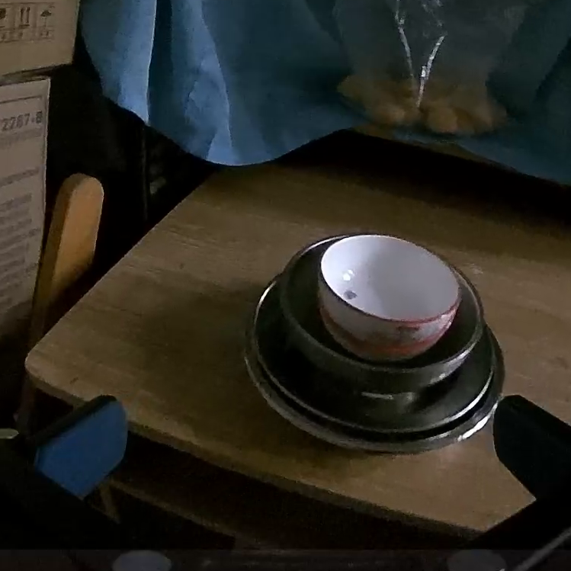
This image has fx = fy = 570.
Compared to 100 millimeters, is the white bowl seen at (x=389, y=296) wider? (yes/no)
no
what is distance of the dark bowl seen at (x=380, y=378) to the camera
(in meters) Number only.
0.307
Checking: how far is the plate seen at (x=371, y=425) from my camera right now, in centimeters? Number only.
30.1
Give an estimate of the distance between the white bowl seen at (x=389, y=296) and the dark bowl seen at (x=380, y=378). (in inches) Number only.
1.9
